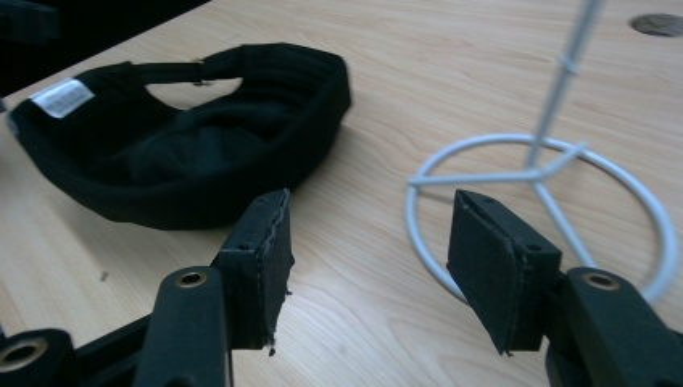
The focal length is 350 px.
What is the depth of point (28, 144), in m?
0.219
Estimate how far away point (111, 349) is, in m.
0.061
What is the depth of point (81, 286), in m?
0.211
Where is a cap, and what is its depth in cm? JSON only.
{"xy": [194, 137], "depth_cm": 24.4}
